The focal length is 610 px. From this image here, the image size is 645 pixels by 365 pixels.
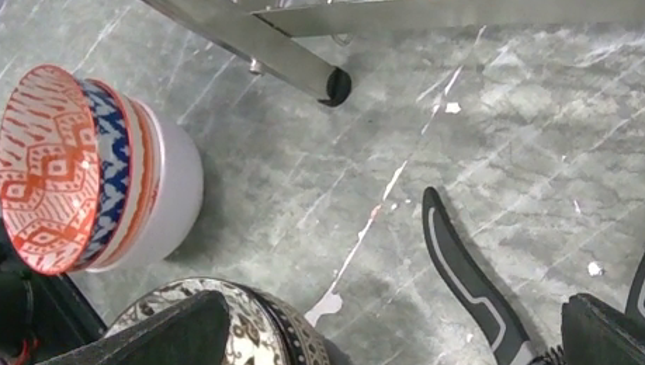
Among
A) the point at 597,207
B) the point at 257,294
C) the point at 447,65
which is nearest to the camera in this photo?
the point at 597,207

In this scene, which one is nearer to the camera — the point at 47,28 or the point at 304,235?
the point at 304,235

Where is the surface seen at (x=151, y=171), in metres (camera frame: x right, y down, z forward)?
(-0.094, -0.005, 0.362)

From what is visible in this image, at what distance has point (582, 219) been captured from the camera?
0.864 feet

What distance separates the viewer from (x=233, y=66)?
1.417ft

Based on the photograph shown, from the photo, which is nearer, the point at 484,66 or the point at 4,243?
the point at 484,66

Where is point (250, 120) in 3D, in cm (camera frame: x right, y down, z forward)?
(-4.4, -4.0, 41.2)

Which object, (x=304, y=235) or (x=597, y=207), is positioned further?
(x=304, y=235)

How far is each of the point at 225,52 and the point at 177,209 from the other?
12.2 cm

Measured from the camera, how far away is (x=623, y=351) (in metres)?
0.096

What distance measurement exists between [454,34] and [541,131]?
0.077 metres

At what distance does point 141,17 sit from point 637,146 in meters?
0.394

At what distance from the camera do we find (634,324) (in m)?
0.106

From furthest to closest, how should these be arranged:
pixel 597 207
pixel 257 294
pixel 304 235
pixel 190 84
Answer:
pixel 190 84
pixel 304 235
pixel 257 294
pixel 597 207

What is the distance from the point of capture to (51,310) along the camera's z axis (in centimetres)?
48.7

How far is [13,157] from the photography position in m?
0.415

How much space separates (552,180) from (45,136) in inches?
12.46

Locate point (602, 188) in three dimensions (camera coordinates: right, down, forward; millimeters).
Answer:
(126, 2, 261)

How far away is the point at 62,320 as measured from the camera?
18.85 inches

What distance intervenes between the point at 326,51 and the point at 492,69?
114 millimetres

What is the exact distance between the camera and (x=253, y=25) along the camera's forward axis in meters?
0.307

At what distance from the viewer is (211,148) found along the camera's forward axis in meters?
0.430

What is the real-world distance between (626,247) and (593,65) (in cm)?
8.8
